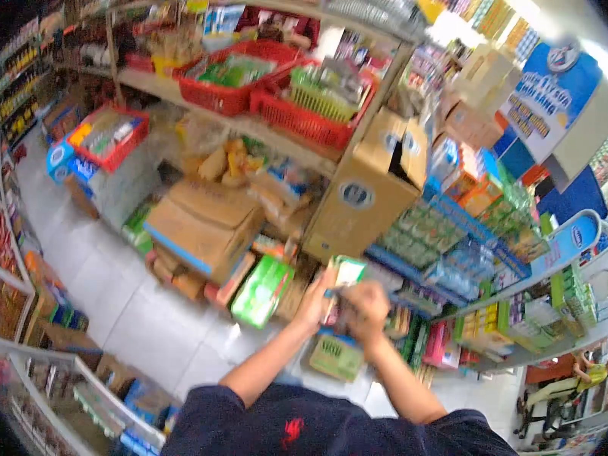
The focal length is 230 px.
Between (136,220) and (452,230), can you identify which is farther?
(136,220)

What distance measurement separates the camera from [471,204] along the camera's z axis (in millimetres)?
408

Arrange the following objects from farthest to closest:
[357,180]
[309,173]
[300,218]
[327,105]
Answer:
[300,218]
[309,173]
[327,105]
[357,180]

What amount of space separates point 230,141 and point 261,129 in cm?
42.3

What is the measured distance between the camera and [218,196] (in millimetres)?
833

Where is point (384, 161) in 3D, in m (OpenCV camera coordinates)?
(0.176, -0.148, 0.479)

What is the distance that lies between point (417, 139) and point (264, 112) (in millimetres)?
435

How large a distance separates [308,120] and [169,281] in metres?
0.887

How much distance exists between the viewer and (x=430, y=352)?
946mm

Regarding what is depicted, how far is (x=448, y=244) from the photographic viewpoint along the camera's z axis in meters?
0.553

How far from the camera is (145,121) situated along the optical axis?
30.53 inches

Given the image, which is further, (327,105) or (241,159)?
(241,159)

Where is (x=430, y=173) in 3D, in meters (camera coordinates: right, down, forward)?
(0.298, -0.131, 0.487)

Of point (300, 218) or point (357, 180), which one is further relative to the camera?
point (300, 218)

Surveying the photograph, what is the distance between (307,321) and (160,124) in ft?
3.465

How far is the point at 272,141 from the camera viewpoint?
1.970ft

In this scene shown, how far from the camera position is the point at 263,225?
92.6 centimetres

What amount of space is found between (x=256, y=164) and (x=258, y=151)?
8.0 cm

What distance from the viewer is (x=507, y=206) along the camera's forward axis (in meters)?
0.355

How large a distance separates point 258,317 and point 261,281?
0.462ft

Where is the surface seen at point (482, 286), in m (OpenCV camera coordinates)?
(0.831, 0.270, 0.830)

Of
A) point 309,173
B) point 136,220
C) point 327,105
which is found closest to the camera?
point 327,105

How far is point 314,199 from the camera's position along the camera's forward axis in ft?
2.723
